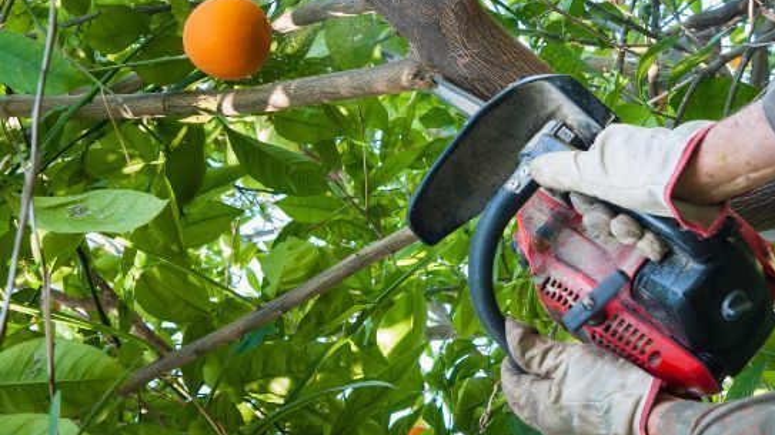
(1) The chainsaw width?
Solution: 0.22 meters
